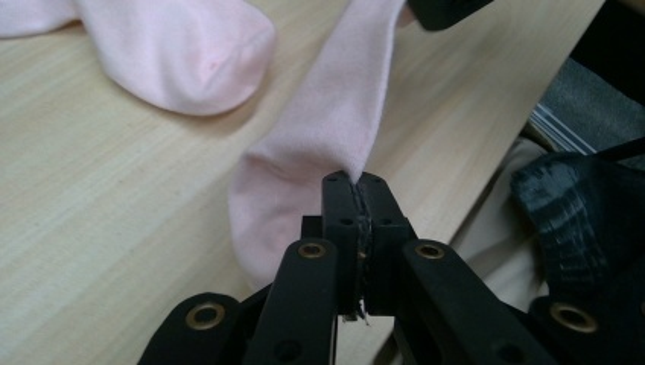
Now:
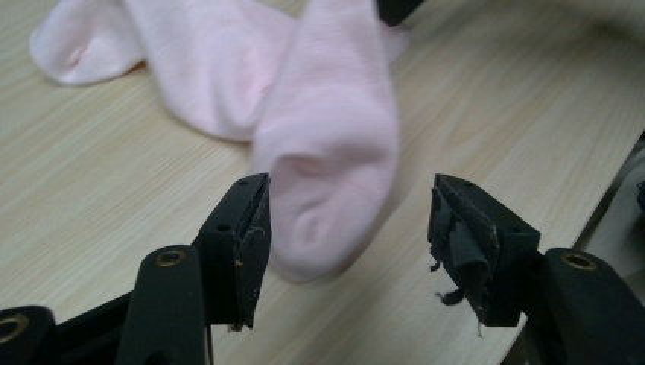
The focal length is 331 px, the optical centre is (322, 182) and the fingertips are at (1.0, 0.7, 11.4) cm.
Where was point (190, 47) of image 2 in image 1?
[134, 14]
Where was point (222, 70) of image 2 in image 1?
[170, 42]
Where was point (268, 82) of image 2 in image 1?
[218, 59]
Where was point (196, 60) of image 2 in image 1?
[141, 28]
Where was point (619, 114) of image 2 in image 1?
[505, 118]
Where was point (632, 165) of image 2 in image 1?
[510, 157]
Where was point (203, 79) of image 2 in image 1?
[149, 49]
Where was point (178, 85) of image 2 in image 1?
[122, 53]
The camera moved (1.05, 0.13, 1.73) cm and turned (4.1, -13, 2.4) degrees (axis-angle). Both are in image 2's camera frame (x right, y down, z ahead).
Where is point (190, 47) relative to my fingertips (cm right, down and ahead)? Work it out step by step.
In image 1: (134, 14)
Lens distortion: small
Corrected for the turn = (134, 14) rotated by (-4.1, 13, -2.4) degrees = (222, 62)
Parallax in x = 222 − 190 = 32 px
Pixels from centre = 222 − 322 = -100 px
Depth = (focal length × move right − pixels from centre × move ahead) / parallax = (331 × 1.05 − (-100) × 1.73) / 32 = (347.55 − (-173)) / 32 = 520.55 / 32 = 16.3 cm
Right of the camera = (x − centre x) × depth / focal length = (190 − 322) × 16.3 / 331 = -6.5 cm
Down from the camera = (y − centre y) × depth / focal length = (47 − 182) × 16.3 / 331 = -6.6 cm
From the fingertips = (right, down, depth) − fingertips = (-6.5, -6.6, 16.3) − (1.0, 0.7, 11.4) = (-7.5, -7.3, 4.9) cm
Is that point where the fingertips would close? no
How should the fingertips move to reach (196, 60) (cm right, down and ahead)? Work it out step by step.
In image 1: (141, 28)
Lens distortion: small
Corrected for the turn = (141, 28) rotated by (-4.1, 13, -2.4) degrees = (228, 73)
Parallax in x = 228 − 196 = 32 px
Pixels from centre = 228 − 322 = -94 px
Depth = (focal length × move right − pixels from centre × move ahead) / parallax = (331 × 1.05 − (-94) × 1.73) / 32 = (347.55 − (-162.62)) / 32 = 510.17 / 32 = 15.9 cm
Right of the camera = (x − centre x) × depth / focal length = (196 − 322) × 15.9 / 331 = -6.1 cm
Down from the camera = (y − centre y) × depth / focal length = (60 − 182) × 15.9 / 331 = -5.9 cm
From the fingertips = (right, down, depth) − fingertips = (-6.1, -5.9, 15.9) − (1.0, 0.7, 11.4) = (-7.1, -6.6, 4.5) cm
Is that point where the fingertips would close? no
